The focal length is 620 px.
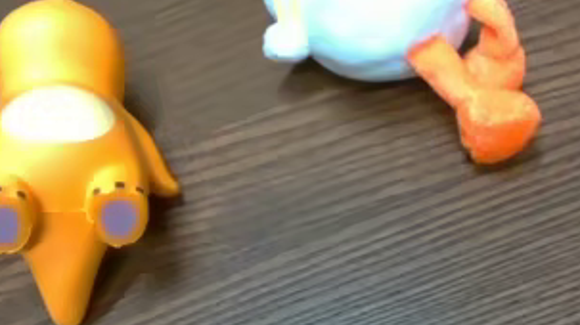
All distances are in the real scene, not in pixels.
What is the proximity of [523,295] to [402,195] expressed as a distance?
6.3 cm

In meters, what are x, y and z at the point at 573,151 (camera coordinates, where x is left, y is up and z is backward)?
(-0.116, 0.004, -0.259)

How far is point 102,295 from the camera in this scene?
254mm

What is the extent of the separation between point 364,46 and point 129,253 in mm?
133

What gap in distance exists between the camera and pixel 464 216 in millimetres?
249

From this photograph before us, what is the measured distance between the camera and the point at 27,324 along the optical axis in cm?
25.2

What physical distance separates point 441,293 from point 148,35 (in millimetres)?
231

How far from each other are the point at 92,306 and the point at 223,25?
0.18m

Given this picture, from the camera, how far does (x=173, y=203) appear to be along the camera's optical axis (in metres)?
0.28

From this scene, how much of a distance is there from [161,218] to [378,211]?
0.314ft

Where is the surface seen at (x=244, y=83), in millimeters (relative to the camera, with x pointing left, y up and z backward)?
(24, 40, -324)

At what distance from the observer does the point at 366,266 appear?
24.1 cm

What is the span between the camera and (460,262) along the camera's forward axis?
9.27 inches

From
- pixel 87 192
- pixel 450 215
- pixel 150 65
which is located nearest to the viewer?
pixel 87 192

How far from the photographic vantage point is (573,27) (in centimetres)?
30.6

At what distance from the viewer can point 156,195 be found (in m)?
0.28

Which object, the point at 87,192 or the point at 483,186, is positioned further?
the point at 483,186

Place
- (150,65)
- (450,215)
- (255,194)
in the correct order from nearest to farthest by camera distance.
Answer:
(450,215)
(255,194)
(150,65)

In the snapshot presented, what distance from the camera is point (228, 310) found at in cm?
24.0

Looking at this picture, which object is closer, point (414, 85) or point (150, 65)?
point (414, 85)

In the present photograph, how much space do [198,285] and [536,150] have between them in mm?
152

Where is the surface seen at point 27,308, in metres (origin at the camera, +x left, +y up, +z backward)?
(0.112, -0.062, -0.257)
